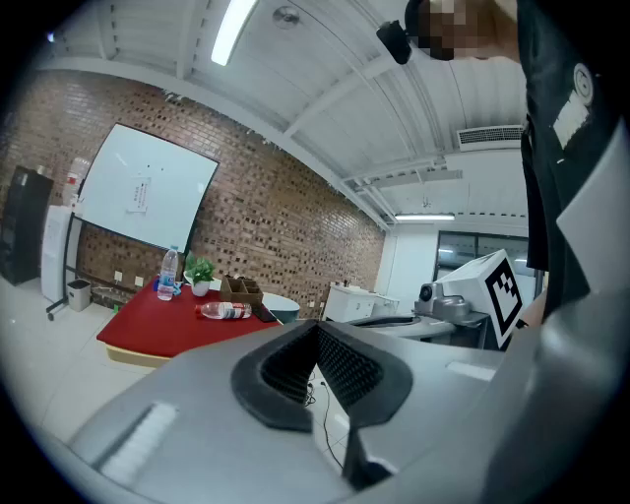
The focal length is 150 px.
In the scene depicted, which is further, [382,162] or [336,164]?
[336,164]

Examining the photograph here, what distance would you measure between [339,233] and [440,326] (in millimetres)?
2702

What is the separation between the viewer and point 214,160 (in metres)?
1.126

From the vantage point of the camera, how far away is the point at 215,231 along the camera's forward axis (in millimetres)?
1471

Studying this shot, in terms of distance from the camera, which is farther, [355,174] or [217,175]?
[355,174]

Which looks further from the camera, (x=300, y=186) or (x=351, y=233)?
(x=351, y=233)

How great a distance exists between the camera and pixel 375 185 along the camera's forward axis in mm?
2510

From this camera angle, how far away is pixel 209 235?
1.431 metres

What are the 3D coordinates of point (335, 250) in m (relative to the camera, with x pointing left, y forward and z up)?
(-0.365, 2.729, -0.007)

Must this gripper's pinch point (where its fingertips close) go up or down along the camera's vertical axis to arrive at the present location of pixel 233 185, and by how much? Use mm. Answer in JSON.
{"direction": "up", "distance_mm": 816}

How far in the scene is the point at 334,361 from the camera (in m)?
0.081

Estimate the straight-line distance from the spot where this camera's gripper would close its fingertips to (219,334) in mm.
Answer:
504

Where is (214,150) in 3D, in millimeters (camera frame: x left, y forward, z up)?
(1169, 1325, 1157)

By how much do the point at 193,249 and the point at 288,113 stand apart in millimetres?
2183

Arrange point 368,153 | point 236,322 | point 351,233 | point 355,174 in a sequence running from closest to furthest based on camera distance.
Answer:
1. point 236,322
2. point 368,153
3. point 355,174
4. point 351,233

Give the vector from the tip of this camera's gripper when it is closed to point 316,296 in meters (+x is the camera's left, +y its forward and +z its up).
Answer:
(-0.010, 2.431, -0.769)

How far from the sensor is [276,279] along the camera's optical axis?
201.5cm

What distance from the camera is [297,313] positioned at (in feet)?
5.350

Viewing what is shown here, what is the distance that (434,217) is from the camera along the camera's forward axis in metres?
2.536

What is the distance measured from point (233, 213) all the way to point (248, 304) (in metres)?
1.358

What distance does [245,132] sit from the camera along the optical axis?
4.982 feet

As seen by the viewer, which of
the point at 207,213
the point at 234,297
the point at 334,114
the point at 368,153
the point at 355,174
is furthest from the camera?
the point at 355,174

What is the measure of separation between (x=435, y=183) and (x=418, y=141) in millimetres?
808

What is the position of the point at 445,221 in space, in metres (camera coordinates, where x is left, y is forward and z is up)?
(-3.325, 3.060, 0.722)

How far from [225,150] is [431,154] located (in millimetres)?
2620

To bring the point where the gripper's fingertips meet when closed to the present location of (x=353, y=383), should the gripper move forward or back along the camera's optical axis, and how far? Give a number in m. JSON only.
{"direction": "back", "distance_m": 0.048}

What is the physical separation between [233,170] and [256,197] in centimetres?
42.6
